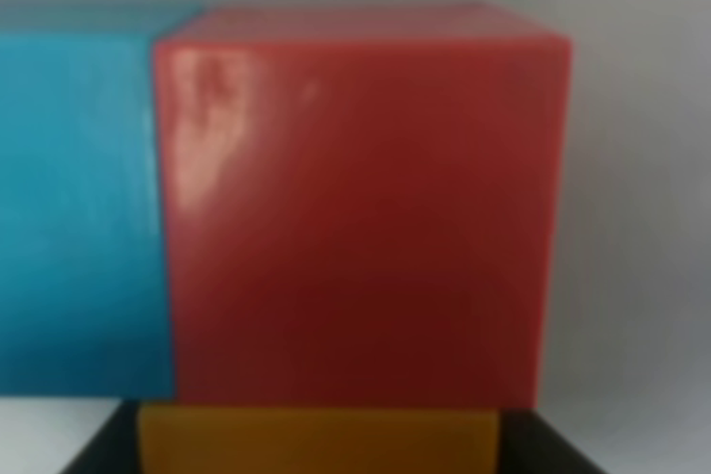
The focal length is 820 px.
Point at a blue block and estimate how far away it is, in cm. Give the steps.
Position in the image: (0, 214)
Opposite edges: (9, 34), (9, 394)
Apparent span = 394 - 34 = 360 px
Physical span ~ 4.2 cm
Distance = focal length * physical span / apparent span = 820 * 4.2 / 360 = 9.6 cm
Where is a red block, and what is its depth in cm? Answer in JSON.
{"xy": [359, 206], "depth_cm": 8.7}
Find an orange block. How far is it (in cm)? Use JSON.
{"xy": [318, 471], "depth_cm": 9.8}
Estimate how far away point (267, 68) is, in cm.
8.2
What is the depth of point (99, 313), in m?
0.094
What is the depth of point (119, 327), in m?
0.094
